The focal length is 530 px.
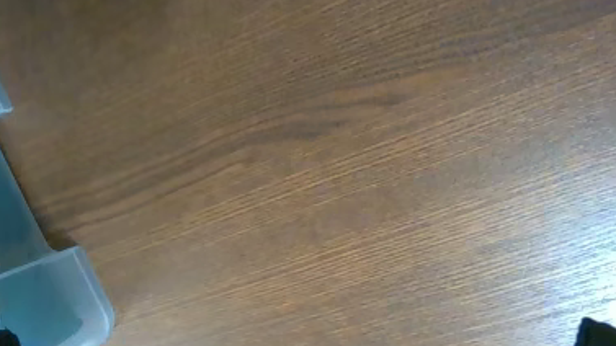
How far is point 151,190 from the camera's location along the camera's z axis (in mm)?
347

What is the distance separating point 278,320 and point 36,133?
0.682 ft

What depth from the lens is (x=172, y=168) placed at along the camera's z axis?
13.46 inches

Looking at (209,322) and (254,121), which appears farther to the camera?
(209,322)

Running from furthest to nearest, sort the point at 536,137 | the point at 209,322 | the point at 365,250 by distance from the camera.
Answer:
the point at 209,322, the point at 365,250, the point at 536,137

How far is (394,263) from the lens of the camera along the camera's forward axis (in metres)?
0.331

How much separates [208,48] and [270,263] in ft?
0.467

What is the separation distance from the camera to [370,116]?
1.044 feet

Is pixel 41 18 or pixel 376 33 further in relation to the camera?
pixel 41 18

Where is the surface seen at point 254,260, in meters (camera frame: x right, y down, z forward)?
(-0.035, 0.057, 0.345)

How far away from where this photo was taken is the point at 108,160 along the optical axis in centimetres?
34.8

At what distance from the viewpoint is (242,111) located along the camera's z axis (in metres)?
0.329

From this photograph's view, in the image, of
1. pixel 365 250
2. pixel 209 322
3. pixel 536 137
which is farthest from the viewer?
pixel 209 322

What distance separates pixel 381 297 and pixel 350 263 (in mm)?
29

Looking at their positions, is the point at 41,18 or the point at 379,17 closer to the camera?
the point at 379,17

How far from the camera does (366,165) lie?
323 millimetres

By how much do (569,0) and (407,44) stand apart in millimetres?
88

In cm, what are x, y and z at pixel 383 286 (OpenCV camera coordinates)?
(4.6, 7.1, 33.5)

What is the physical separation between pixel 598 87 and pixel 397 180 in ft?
0.394

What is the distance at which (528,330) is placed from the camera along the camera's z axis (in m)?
0.327

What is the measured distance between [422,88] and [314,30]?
7.2 cm

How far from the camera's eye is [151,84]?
0.334 metres

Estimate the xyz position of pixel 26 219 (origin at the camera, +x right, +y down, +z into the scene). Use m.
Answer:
(-0.195, 0.032, 0.356)
